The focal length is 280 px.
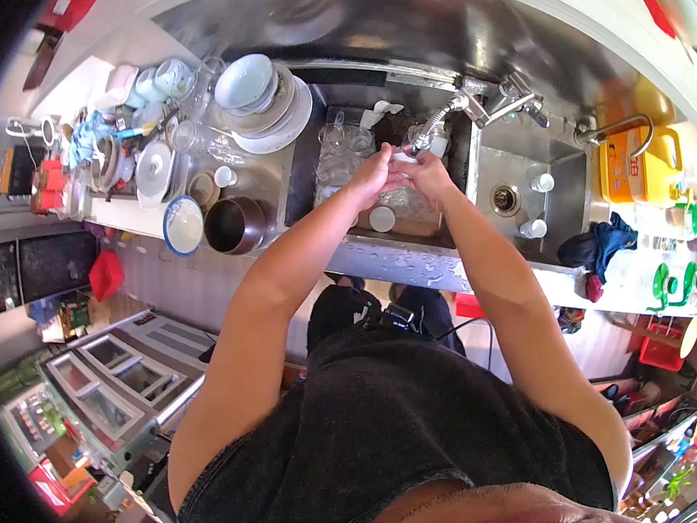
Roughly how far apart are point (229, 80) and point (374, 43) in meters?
0.48

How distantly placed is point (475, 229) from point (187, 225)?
0.66m

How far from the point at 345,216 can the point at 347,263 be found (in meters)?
0.21

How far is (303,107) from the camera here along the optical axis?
55.4 cm

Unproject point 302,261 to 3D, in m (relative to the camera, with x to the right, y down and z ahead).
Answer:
(-0.061, 0.000, 0.361)

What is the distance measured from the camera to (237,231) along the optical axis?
537 mm

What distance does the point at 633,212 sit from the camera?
510 mm

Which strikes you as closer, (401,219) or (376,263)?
(376,263)

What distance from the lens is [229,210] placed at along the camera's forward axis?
0.52 meters

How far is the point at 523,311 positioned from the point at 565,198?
2.030 ft

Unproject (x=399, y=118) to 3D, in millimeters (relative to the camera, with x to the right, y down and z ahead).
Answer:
(138, -409, 701)

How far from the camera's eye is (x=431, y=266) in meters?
0.60

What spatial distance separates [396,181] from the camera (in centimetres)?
55.3

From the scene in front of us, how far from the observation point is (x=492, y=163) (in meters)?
0.73

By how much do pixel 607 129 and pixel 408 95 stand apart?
59.6 centimetres

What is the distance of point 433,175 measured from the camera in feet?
1.49

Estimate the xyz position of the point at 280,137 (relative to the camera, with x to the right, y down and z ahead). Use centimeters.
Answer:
(-16.2, -28.2, 57.6)

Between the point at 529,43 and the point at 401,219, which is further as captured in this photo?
the point at 401,219

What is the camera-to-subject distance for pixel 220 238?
1.821ft

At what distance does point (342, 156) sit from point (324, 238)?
0.47m
